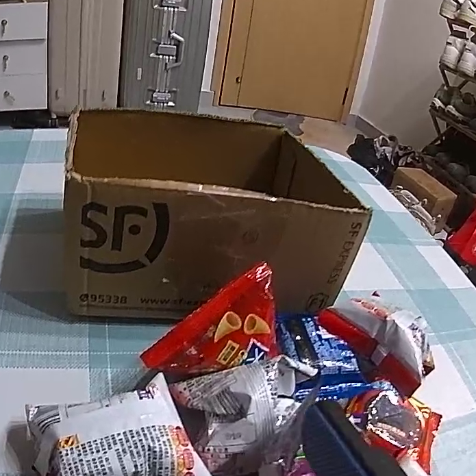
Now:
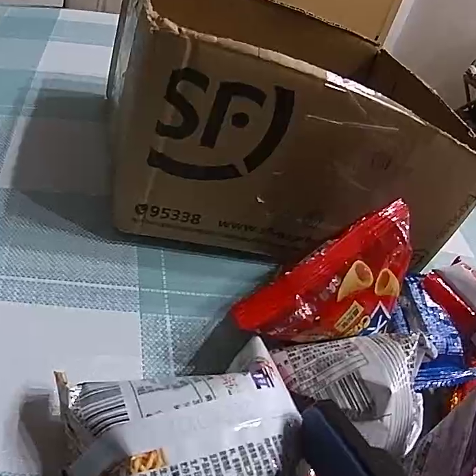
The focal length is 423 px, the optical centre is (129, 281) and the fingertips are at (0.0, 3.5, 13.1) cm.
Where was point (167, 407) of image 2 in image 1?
[82, 412]
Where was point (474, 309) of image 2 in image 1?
[369, 332]
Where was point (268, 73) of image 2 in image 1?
[144, 195]
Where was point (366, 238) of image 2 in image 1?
[233, 295]
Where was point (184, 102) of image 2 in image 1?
[94, 224]
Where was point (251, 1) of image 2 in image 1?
[167, 118]
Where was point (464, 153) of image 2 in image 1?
[325, 212]
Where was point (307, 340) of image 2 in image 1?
[200, 372]
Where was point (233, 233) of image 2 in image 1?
[153, 306]
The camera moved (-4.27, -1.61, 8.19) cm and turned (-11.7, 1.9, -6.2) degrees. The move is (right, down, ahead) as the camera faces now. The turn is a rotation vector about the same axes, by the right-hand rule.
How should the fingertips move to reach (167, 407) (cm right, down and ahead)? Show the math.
Match in image 1: (82, 412)
Lens distortion: small
Without the rotation = (82, 412) rotated by (11.7, -1.9, 6.2) degrees = (61, 316)
Parallax in x = 61 − 167 = -106 px
Pixels from centre = 61 − 129 = -68 px
Depth = (focal length × move right − pixels from centre × move ahead) ÷ parallax = (423 × (-4.27) − (-68) × 8.19) ÷ (-106) = (-1806.21 − (-556.92)) ÷ (-106) = -1249.29 ÷ (-106) = 11.8 cm
Right of the camera = (x − centre x) × depth ÷ focal length = (167 − 129) × 11.8 ÷ 423 = 1.1 cm
Down from the camera = (y − centre y) × depth ÷ focal length = (407 − 281) × 11.8 ÷ 423 = 3.5 cm
From the fingertips = (right, down, depth) − fingertips = (1.1, 3.5, 11.8) − (0.0, 3.5, 13.1) = (1.1, 0.0, -1.3) cm
Between the fingers? yes
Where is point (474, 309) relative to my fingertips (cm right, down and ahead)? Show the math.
Match in image 1: (369, 332)
Lens distortion: too large to triangulate
Depth ≈ 17.9 cm
Right of the camera ≈ 19.5 cm
Down from the camera ≈ 1.6 cm
From the fingertips = (right, down, depth) − fingertips = (19.5, 1.6, 17.9) − (0.0, 3.5, 13.1) = (19.5, -1.9, 4.8) cm
Between the fingers? no
